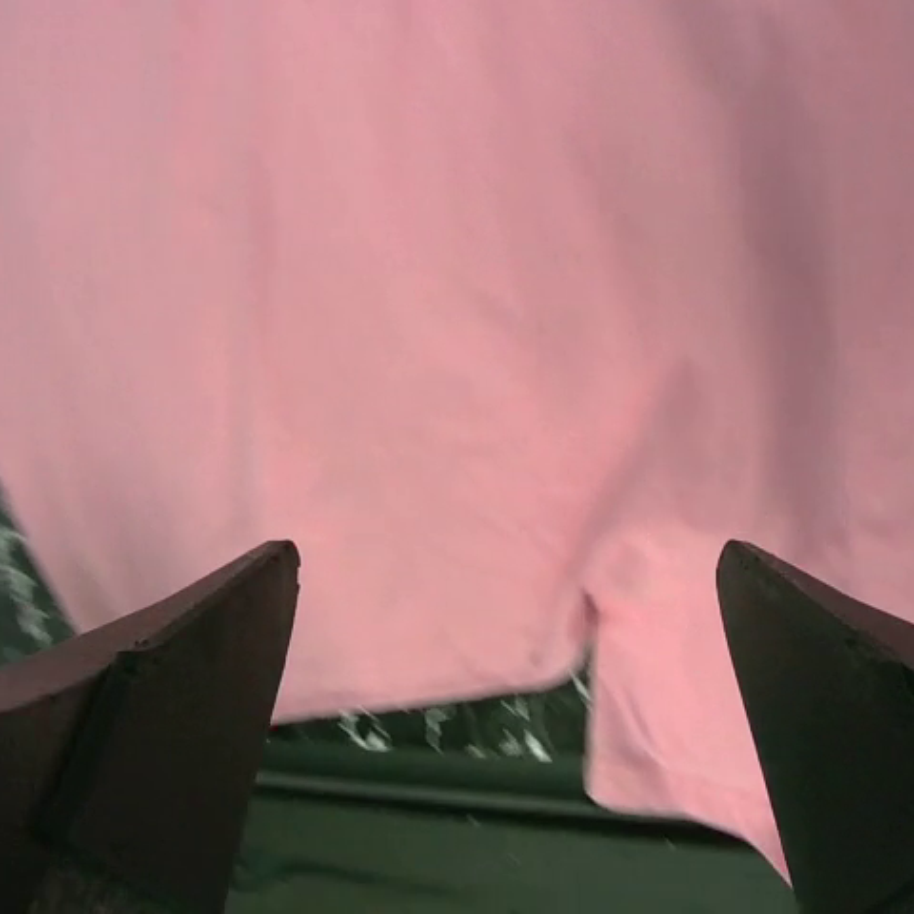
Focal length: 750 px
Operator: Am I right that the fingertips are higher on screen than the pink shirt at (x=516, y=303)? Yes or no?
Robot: No.
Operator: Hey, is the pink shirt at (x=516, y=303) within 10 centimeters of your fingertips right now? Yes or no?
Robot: No.
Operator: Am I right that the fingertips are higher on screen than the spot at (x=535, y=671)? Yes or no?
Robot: Yes.
